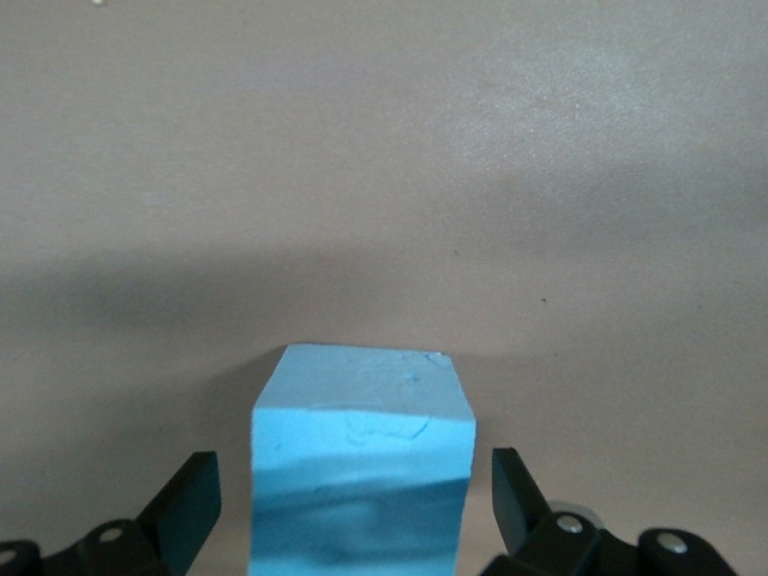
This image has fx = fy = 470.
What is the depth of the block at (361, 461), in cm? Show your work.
Physical span ≈ 5.9 cm
Endpoints: (252, 459), (471, 464)
Apparent span = √((471 − 252)² + (464 − 459)²) = 219 px
Depth = focal length × physical span ÷ apparent span = 470 × 5.9 ÷ 219 = 12.7 cm
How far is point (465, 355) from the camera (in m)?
0.180
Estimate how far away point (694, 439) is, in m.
0.188
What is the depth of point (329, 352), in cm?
17.0
